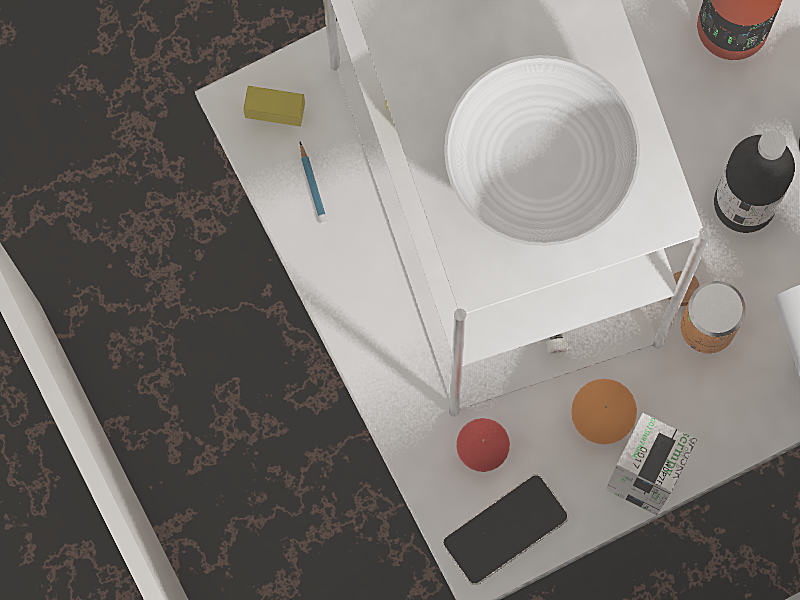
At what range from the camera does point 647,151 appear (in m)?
3.130

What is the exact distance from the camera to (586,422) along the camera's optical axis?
3.659 m

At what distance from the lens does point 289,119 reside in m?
3.762

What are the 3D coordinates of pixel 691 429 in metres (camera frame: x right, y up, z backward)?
(0.346, -0.154, -3.718)

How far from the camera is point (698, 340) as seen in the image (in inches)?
144.54

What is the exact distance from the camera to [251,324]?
14.722 feet

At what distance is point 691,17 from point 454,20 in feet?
2.375

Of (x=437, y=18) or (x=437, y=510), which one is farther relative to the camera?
(x=437, y=510)

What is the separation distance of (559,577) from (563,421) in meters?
0.739

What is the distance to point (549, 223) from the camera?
3104 millimetres

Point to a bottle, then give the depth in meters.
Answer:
(754, 182), 3.557 meters

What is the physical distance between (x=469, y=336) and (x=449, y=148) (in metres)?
0.377

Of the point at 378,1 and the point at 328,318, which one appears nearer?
the point at 378,1

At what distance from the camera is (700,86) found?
379.6cm

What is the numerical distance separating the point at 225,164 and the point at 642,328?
990 mm

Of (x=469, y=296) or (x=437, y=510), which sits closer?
(x=469, y=296)

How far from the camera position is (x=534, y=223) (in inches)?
122.20

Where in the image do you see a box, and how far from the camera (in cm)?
[650,464], 348.9 cm

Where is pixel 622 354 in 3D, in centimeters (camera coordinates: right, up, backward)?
(26.5, -6.5, -372.9)
